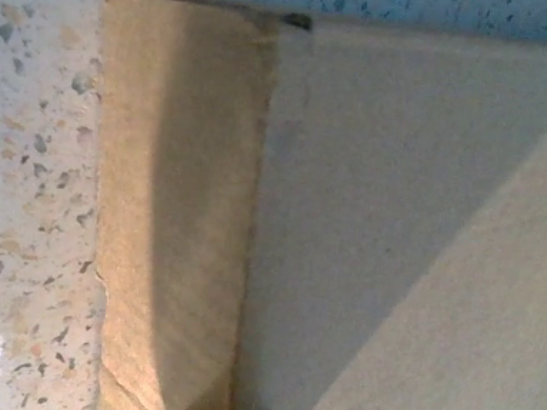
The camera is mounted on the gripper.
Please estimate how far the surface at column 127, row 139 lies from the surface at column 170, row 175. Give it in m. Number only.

0.012

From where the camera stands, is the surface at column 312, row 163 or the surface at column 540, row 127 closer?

surface at column 312, row 163

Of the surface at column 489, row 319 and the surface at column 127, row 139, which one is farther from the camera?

surface at column 489, row 319

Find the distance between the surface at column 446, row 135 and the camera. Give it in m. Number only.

0.092

